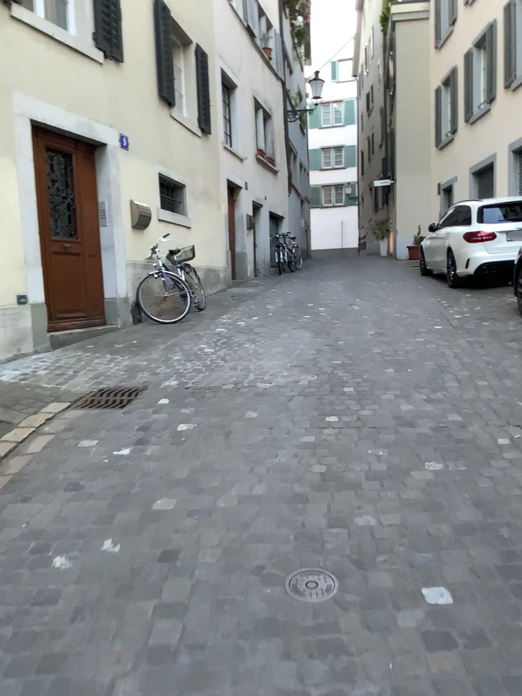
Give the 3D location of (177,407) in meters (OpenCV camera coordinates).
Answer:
(-0.56, 0.46, 3.88)

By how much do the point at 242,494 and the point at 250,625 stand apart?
86cm

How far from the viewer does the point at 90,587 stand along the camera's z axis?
6.74 ft

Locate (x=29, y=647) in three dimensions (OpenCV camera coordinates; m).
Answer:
(-0.71, 0.94, 1.77)

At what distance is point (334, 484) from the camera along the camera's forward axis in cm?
270

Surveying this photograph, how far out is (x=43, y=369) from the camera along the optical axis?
16.1 ft

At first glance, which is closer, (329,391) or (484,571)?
(484,571)

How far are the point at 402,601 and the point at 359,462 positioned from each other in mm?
1068

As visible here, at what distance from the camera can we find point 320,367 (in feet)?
15.4

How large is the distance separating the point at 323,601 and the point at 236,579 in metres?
0.33

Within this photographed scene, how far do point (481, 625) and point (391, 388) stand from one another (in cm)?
239

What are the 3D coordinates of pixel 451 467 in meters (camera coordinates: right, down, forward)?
(0.92, 0.61, 2.77)

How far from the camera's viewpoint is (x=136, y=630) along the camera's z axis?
1830 mm

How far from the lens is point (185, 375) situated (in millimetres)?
4668

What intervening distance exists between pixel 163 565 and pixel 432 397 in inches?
90.7

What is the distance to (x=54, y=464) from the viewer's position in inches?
121

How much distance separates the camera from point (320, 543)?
222 cm

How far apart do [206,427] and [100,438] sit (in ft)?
2.06

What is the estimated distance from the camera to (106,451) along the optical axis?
10.6 ft
